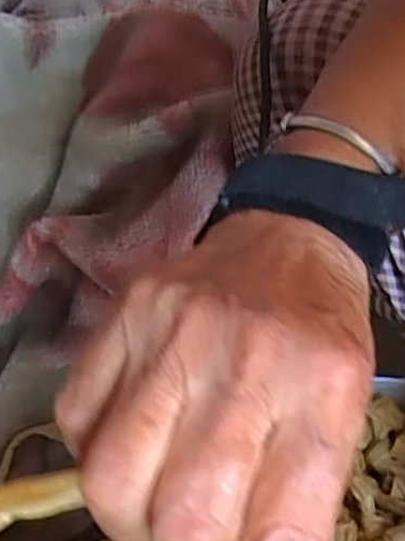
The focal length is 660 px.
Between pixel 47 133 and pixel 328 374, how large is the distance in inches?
19.50

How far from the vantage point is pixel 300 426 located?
16.0cm

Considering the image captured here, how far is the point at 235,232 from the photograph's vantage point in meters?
0.219

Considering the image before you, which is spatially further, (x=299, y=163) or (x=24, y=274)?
(x=24, y=274)

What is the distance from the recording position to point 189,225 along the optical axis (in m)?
0.455

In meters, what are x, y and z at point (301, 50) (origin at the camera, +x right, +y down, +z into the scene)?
(0.051, -0.113, 0.329)

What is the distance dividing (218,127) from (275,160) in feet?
0.895

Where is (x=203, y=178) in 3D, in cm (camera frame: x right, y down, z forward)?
(0.1, -6.6, 46.7)

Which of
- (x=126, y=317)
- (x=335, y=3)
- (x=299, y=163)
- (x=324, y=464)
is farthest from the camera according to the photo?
(x=335, y=3)

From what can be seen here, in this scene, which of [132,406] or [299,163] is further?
[299,163]

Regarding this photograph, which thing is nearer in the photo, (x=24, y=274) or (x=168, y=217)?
(x=168, y=217)

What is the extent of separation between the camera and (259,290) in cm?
18.1

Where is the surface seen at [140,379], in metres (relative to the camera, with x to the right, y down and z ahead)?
(-0.015, 0.027, 0.167)

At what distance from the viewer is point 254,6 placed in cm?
71.1

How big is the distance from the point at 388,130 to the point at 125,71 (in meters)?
0.334

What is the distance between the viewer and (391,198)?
22.5 centimetres

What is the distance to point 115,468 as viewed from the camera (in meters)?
0.157

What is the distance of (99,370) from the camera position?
17.7 cm

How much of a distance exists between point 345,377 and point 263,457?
1.12 inches

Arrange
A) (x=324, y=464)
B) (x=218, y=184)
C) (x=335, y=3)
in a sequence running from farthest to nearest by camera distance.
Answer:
(x=218, y=184) → (x=335, y=3) → (x=324, y=464)

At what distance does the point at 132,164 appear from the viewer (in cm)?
51.9

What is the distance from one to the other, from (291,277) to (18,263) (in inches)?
15.53

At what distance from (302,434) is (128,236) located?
12.93 inches
